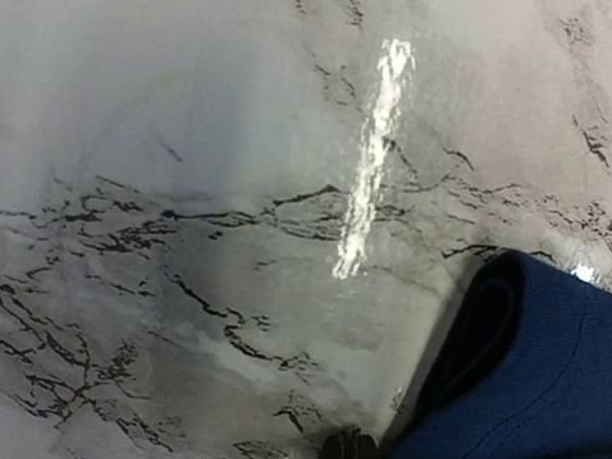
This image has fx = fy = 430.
Q: Guess how far the surface at (x=391, y=383) is from the lens. Roughly is fine.
A: ~9 centimetres
Q: Length of the straight line joining the surface at (x=270, y=57) and the surface at (x=507, y=52)? Roughly is fine.
A: ~5 centimetres
Q: Let me know the depth of the surface at (x=299, y=5). Roughly is fine.
A: ~8 centimetres
Q: What's the camera's distance to the surface at (x=507, y=52)? Roughly is fine.
A: ~8 centimetres
